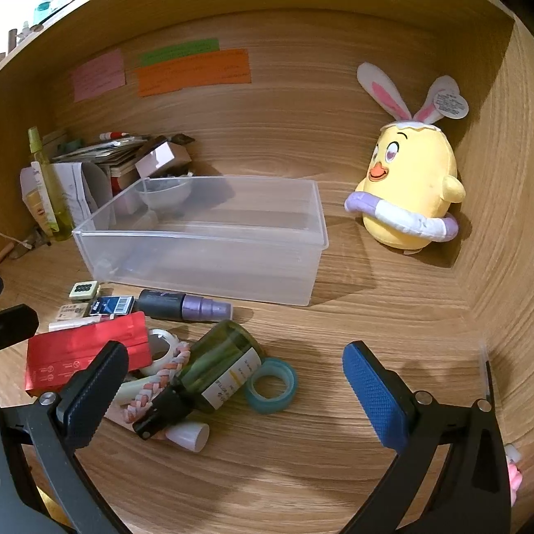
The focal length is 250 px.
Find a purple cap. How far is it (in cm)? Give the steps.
Position in the image: (197, 308)
Opposite edges: (182, 307), (232, 311)
Span in the image = √((232 − 182)² + (311 − 307)²) = 50 px
Real span ≈ 4.5 cm
Distance from the camera = focal length × real span ÷ span in the image = 250 × 4.5 ÷ 50 = 22.5 cm
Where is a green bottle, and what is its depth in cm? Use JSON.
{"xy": [226, 355], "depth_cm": 14.3}
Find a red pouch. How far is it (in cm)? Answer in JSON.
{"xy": [55, 355], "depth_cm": 16.7}
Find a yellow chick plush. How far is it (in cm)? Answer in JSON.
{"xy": [407, 192], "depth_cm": 22.8}
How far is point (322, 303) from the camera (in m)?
0.241
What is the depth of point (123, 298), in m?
0.255
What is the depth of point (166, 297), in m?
0.224
